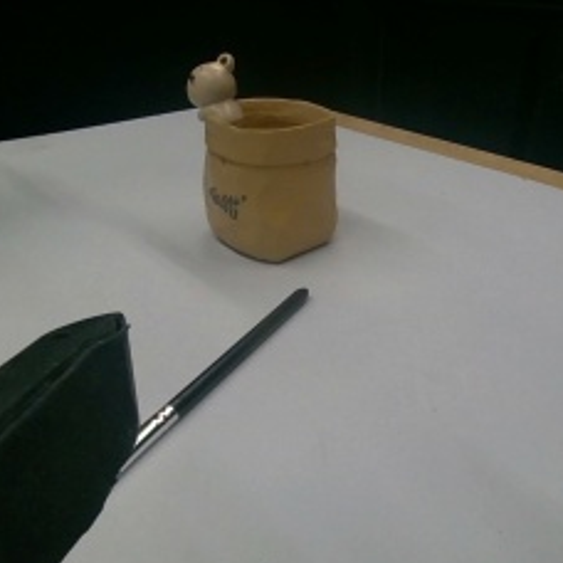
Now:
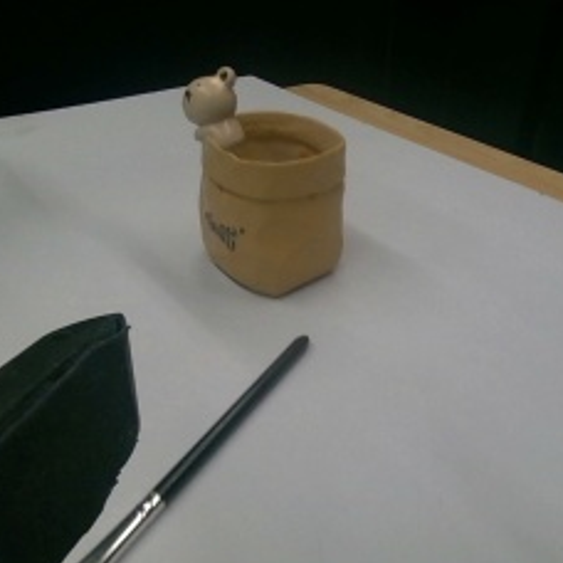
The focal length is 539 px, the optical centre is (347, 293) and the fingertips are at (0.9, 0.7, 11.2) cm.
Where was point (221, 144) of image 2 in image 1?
[222, 120]
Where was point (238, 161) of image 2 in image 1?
[238, 131]
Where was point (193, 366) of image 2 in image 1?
[201, 318]
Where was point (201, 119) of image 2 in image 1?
[203, 100]
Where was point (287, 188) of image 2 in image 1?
[283, 154]
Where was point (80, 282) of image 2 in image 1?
[94, 259]
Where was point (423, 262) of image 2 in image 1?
[418, 235]
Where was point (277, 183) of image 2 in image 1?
[274, 149]
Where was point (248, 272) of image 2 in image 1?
[250, 240]
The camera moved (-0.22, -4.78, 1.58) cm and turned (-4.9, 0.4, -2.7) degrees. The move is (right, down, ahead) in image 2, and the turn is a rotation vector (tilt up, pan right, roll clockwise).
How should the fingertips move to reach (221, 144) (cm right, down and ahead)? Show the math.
Match in image 1: (222, 120)
Lens distortion: small
With the camera's turn undone = (222, 120) rotated by (4.9, -0.4, 2.7) degrees = (224, 61)
Parallax in y = 61 - 144 = -83 px
Pixels from centre = 61 - 293 = -232 px
Depth = (focal length × move down - pixels from centre × move ahead) / parallax = (539 × (-4.78) - (-232) × 1.58) / (-83) = (-2576.42 - (-366.56)) / (-83) = -2209.86 / (-83) = 26.6 cm
Right of the camera = (x - centre x) × depth / focal length = (221 - 347) × 26.6 / 539 = -6.2 cm
Down from the camera = (y - centre y) × depth / focal length = (144 - 293) × 26.6 / 539 = -7.4 cm
Offset = (right, down, depth) - fingertips = (-6.2, -7.4, 26.6) - (0.9, 0.7, 11.2) = (-7.1, -8.1, 15.4) cm
Would the fingertips close on that exact spot? no
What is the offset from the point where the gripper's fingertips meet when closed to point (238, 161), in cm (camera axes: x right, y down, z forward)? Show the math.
Match in image 1: (238, 131)
Lens distortion: small
With the camera's turn undone = (238, 131) rotated by (4.9, -0.4, 2.7) degrees = (240, 74)
Parallax in y = 74 - 161 = -87 px
Pixels from centre = 74 - 293 = -219 px
Depth = (focal length × move down - pixels from centre × move ahead) / parallax = (539 × (-4.78) - (-219) × 1.58) / (-87) = (-2576.42 - (-346.02)) / (-87) = -2230.4 / (-87) = 25.6 cm
Right of the camera = (x - centre x) × depth / focal length = (238 - 347) × 25.6 / 539 = -5.2 cm
Down from the camera = (y - centre y) × depth / focal length = (161 - 293) × 25.6 / 539 = -6.3 cm
Offset = (right, down, depth) - fingertips = (-5.2, -6.3, 25.6) - (0.9, 0.7, 11.2) = (-6.1, -7.0, 14.4) cm
Would the fingertips close on that exact spot? no
